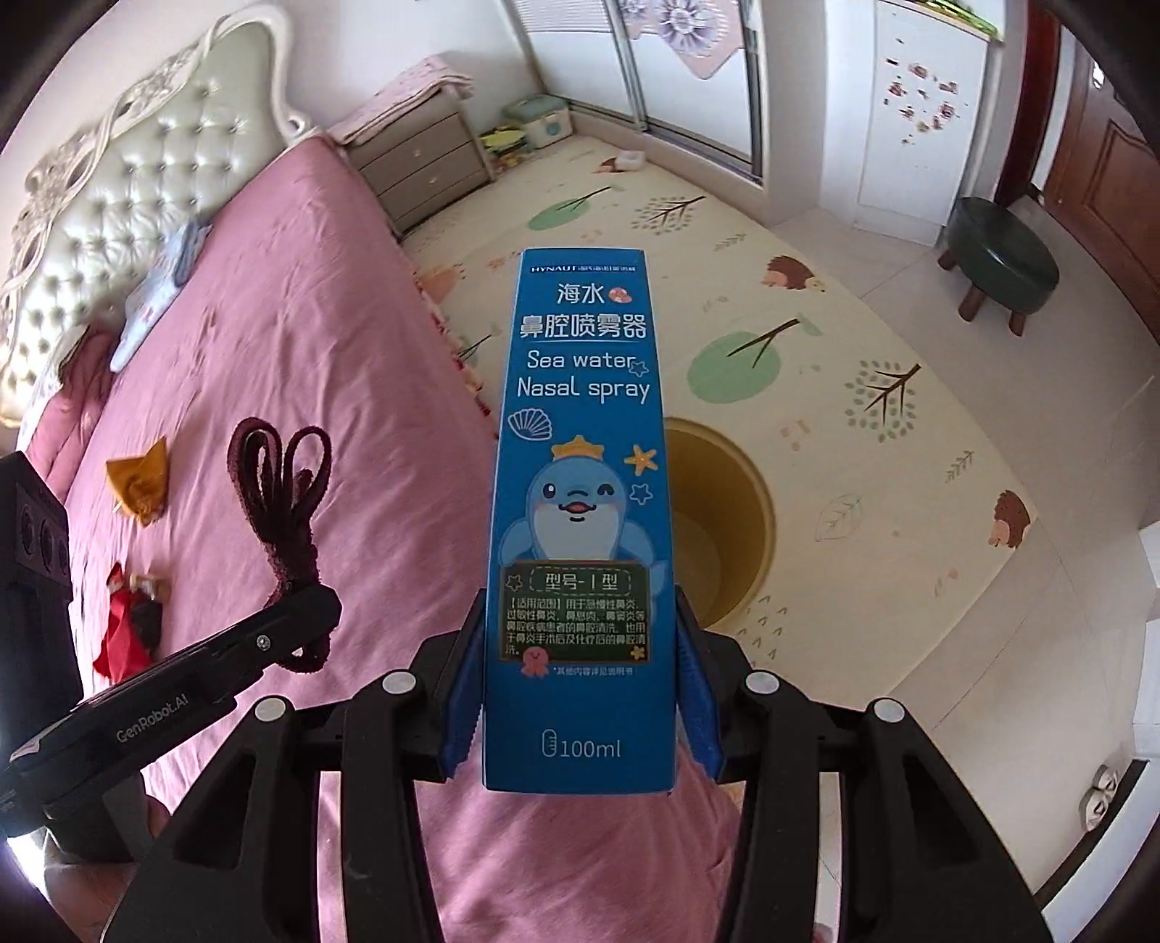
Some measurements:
From the image, the width of the tall blue nasal spray box at x=581, y=616 is estimated at two inches.
Comparing the tall blue nasal spray box at x=581, y=616 and the nightstand at x=425, y=162, the smaller distance from the camera belongs to the tall blue nasal spray box.
A straight line from the tall blue nasal spray box at x=581, y=616 to the nightstand at x=425, y=162 would be sixty-six inches long.
